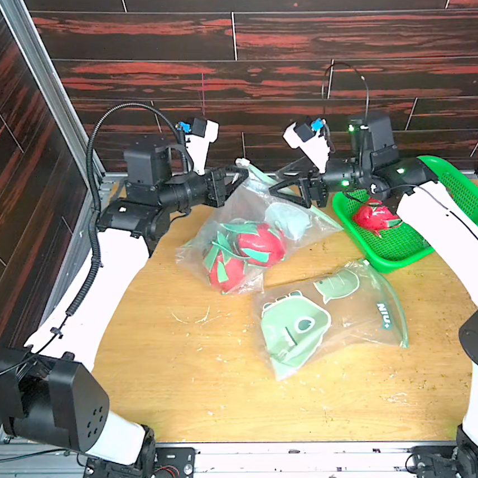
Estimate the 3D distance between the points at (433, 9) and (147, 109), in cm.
64.1
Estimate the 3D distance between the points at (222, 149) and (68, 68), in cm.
43.6
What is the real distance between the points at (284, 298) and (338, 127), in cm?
39.8
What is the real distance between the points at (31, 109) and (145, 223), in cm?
61.9
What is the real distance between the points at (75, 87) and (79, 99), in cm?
3.6
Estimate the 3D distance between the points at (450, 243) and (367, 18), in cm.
57.6
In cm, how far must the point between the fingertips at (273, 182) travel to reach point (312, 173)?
9.4
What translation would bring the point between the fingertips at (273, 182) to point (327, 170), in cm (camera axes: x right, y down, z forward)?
9.1, -1.5, -6.6
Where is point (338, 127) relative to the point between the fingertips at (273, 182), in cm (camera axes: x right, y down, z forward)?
10.4, -8.0, -10.7
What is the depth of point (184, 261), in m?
0.882
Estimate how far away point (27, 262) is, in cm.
93.3
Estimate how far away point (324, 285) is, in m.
0.907
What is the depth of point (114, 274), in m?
0.502
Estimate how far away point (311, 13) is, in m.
0.868
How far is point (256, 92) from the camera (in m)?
1.027
